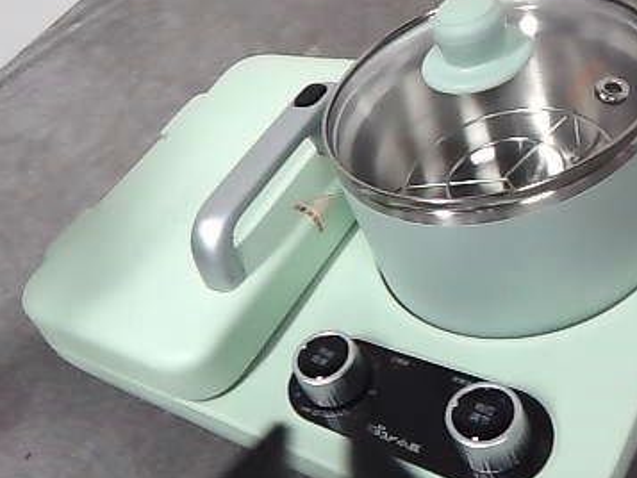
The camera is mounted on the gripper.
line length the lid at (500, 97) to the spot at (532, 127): 2.0 cm
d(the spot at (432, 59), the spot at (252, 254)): 14.0 cm
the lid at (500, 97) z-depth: 35.6 cm
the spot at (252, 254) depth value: 43.0 cm
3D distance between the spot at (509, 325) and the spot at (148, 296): 19.6 cm
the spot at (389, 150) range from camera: 41.1 cm
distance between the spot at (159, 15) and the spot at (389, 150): 58.2 cm
